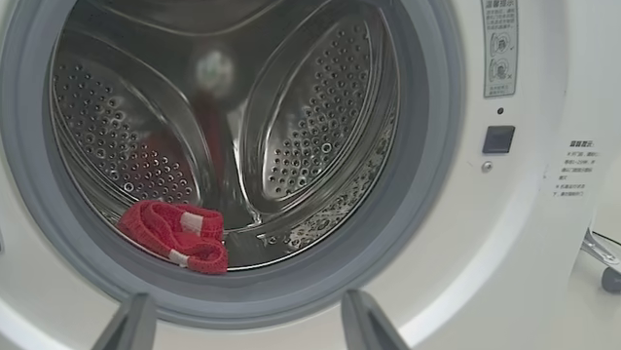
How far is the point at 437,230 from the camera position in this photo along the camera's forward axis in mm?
375

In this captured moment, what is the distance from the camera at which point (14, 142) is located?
0.278 metres

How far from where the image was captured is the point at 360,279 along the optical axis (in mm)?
371

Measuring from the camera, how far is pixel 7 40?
0.258 metres

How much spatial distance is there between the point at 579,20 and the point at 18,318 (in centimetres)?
42.5

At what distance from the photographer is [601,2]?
0.318m

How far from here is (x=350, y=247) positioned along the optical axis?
0.373m

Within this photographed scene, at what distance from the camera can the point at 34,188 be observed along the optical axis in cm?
29.3

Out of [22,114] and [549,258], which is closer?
[22,114]

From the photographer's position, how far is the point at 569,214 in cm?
37.6

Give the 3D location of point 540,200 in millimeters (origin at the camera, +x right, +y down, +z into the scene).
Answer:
(162, 20, 364)

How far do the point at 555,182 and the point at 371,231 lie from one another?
13.0 cm

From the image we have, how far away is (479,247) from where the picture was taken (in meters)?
0.386

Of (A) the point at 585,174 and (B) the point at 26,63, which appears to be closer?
(B) the point at 26,63

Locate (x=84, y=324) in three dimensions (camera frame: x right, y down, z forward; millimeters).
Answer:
(-173, 115, 339)

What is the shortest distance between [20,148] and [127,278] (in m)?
0.119

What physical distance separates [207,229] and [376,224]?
147 mm

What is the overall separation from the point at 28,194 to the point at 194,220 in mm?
150

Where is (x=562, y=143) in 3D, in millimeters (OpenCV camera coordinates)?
(168, -19, 350)

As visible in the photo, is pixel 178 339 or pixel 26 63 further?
pixel 178 339

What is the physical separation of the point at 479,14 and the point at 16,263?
0.349 m
